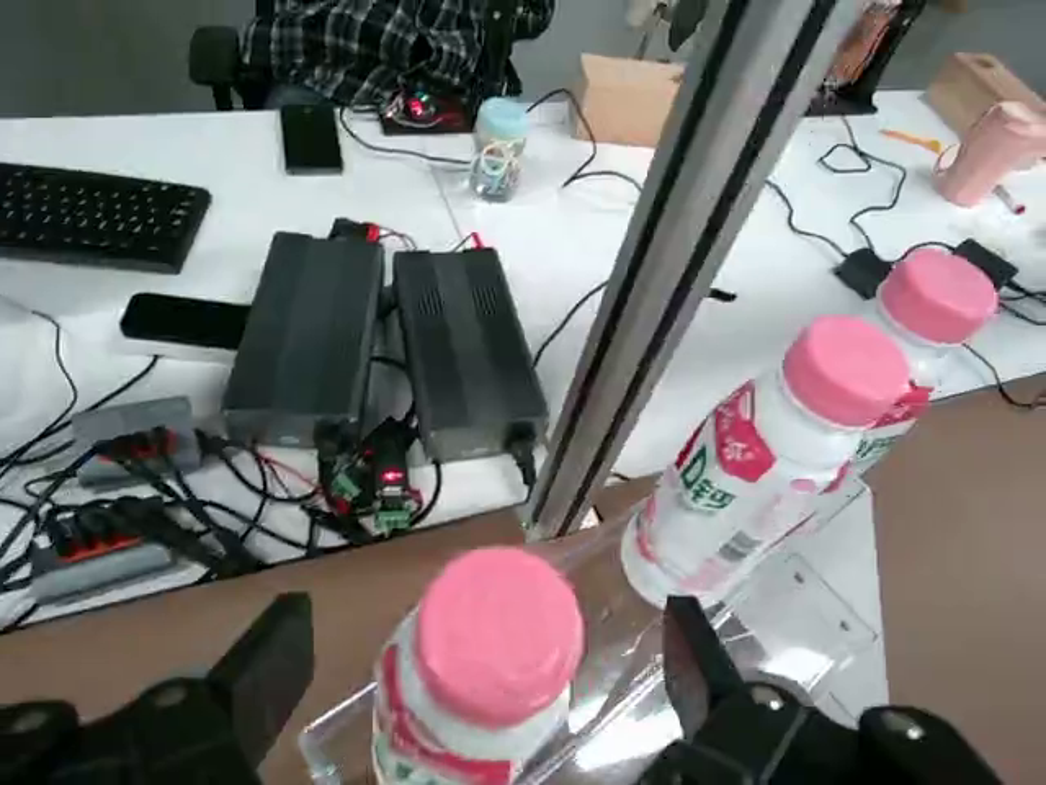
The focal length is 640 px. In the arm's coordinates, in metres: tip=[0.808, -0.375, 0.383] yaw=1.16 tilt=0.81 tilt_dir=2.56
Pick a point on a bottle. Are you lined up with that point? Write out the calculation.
Bottle: pixel (474, 674)
Going straight down, the gripper lands at: (492, 607)
Error right in the picture: about -0.004 m
Error up in the picture: about -0.018 m
Picture right, in the arm's axes = (cos(yaw), sin(yaw)) = (cos(1.16), sin(1.16)) = (0.399, 0.917)
Picture up, in the arm's axes = (-sin(yaw), cos(yaw)) = (-0.917, 0.399)
Move = error right * picture right + error up * picture up = -0.004 * (0.399, 0.917) + (-0.018) * (-0.917, 0.399) = (0.015, -0.011) m
New position = tip + move = (0.808, -0.375) + (0.015, -0.011) = (0.823, -0.386) m
Length of the move = sqrt(0.015^2 + (-0.011)^2) = 0.019 m
Lined up (within 0.02 m)? 0.019 < 0.02, so yes
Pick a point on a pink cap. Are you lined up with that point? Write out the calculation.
Pink cap: pixel (499, 641)
Going straight down, the gripper lands at: (492, 607)
Error right in the picture: about 0.002 m
Error up in the picture: about -0.011 m
Picture right, in the arm's axes = (cos(yaw), sin(yaw)) = (cos(1.16), sin(1.16)) = (0.399, 0.917)
Picture up, in the arm's axes = (-sin(yaw), cos(yaw)) = (-0.917, 0.399)
Move = error right * picture right + error up * picture up = 0.002 * (0.399, 0.917) + (-0.011) * (-0.917, 0.399) = (0.011, -0.003) m
New position = tip + move = (0.808, -0.375) + (0.011, -0.003) = (0.819, -0.378) m
Length of the move = sqrt(0.011^2 + (-0.003)^2) = 0.011 m
Lined up (within 0.02 m)? 0.011 < 0.02, so yes
